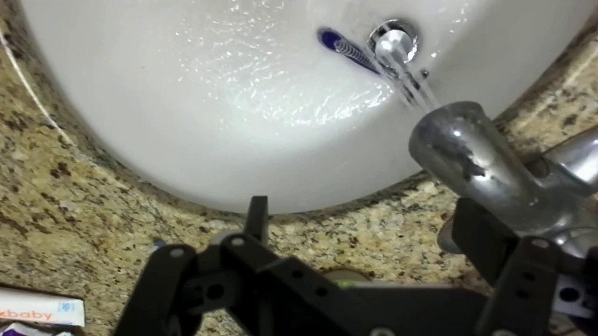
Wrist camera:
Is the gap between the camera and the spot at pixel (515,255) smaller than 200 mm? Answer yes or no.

yes

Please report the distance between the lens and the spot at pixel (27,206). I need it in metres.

Estimated at 0.308 m.

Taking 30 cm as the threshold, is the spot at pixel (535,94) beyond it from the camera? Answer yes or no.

no

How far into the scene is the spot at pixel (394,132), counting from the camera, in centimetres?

Depth: 35.9 cm.

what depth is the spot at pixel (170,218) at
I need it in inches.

Around 12.0 in.

